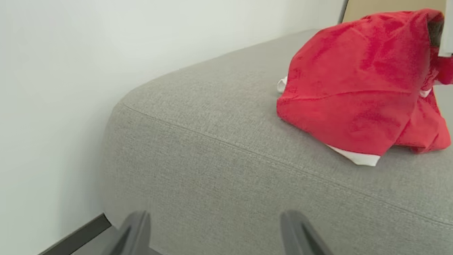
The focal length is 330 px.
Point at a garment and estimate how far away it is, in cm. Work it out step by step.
Pixel: (365, 70)
Opposite edges: (357, 20), (387, 150)
Size in the image = sqrt((387 - 357)**2 + (150 - 20)**2) = 133 px
Real size ~ 14.4 cm
Depth = focal length * real size / size in the image = 330 * 14.4 / 133 = 35.7 cm
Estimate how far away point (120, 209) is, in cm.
54.8
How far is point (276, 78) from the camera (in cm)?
54.8
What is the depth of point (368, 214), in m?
0.359
